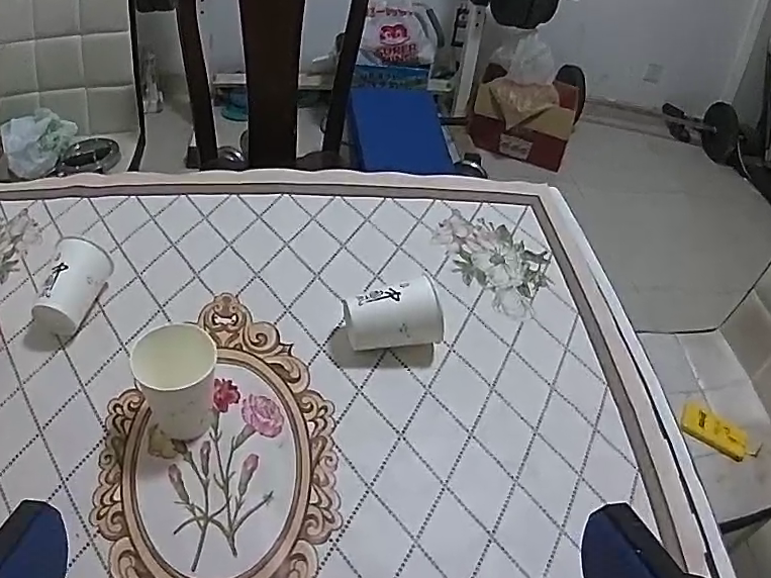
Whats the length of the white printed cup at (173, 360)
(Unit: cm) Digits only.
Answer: 10.3
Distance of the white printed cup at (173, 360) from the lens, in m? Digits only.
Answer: 0.512
